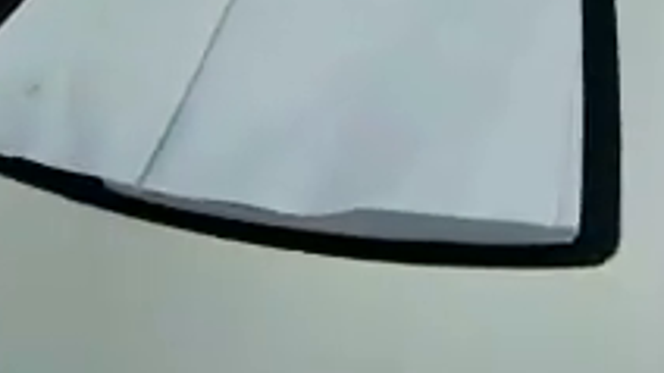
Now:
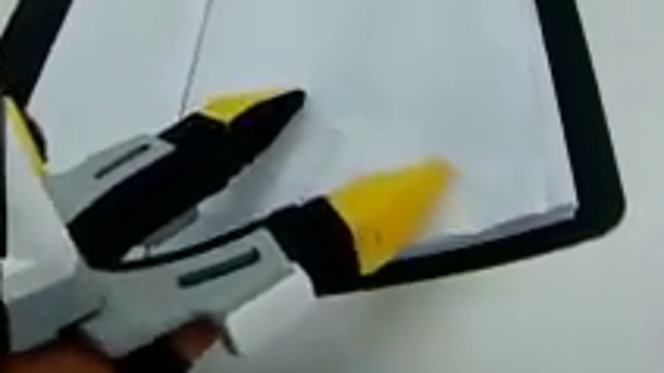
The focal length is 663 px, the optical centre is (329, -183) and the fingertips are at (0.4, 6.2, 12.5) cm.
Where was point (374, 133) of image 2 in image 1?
[402, 120]
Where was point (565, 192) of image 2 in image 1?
[570, 217]
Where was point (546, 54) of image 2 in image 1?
[582, 90]
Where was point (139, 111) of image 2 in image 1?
[167, 23]
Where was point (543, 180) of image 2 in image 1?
[554, 199]
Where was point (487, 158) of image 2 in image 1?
[507, 165]
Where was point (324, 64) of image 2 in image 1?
[366, 39]
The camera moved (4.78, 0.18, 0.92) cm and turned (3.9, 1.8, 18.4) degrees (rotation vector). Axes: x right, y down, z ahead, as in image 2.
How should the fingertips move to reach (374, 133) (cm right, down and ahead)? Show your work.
In image 1: (402, 120)
Lens distortion: too large to triangulate
Estimated depth ≈ 24.0 cm
Right of the camera ≈ 1.8 cm
Down from the camera ≈ 12.5 cm
Offset = (right, down, depth) - fingertips = (1.8, 12.5, 24.0) - (0.4, 6.2, 12.5) = (1.4, 6.3, 11.5) cm
Between the fingers? no
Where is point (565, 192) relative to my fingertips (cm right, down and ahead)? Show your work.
In image 1: (570, 217)
Lens distortion: too large to triangulate
Estimated depth ≈ 17.8 cm
Right of the camera ≈ 7.6 cm
Down from the camera ≈ 12.0 cm
Offset = (right, down, depth) - fingertips = (7.6, 12.0, 17.8) - (0.4, 6.2, 12.5) = (7.2, 5.8, 5.3) cm
Between the fingers? no
